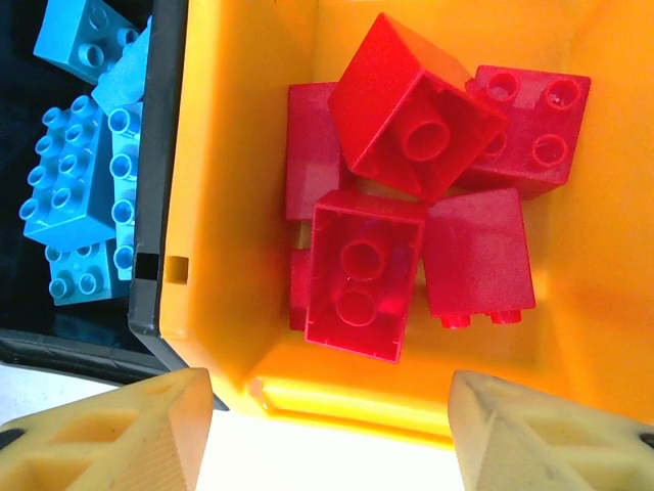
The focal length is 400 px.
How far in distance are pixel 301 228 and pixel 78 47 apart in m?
0.121

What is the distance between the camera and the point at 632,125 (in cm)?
10.0

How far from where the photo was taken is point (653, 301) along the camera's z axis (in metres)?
0.086

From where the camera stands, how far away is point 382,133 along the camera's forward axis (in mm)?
103

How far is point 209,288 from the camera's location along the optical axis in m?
0.104

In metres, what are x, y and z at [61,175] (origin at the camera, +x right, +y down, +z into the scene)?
(-0.106, -0.028, 0.161)

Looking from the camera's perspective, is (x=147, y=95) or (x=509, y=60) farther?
(x=509, y=60)

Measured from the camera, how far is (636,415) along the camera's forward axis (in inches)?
3.50

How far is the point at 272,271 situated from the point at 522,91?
9.5 cm

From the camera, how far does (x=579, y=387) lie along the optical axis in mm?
116

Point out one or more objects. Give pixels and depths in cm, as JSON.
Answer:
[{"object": "yellow bin", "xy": [235, 204], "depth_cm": 11.1}]

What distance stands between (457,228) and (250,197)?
0.210ft

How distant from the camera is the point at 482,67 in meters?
0.115

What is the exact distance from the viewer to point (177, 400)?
0.246 feet

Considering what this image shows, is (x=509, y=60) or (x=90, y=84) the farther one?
(x=90, y=84)

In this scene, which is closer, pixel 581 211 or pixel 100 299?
pixel 581 211

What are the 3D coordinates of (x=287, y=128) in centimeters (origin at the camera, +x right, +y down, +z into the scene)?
(-1.3, -4.0, 13.8)

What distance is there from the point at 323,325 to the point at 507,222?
0.064 m
